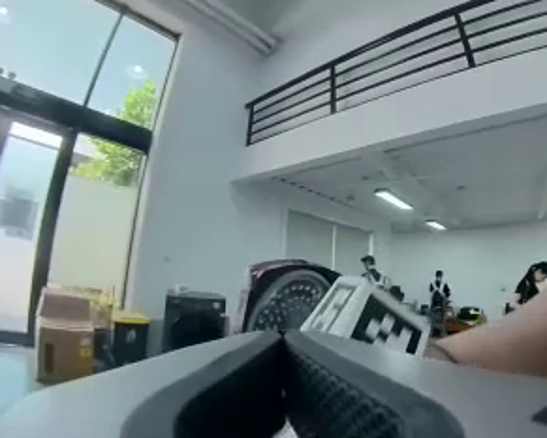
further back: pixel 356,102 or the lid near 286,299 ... Pixel 356,102
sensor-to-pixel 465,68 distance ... 2.06 metres
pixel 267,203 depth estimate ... 4.62 metres
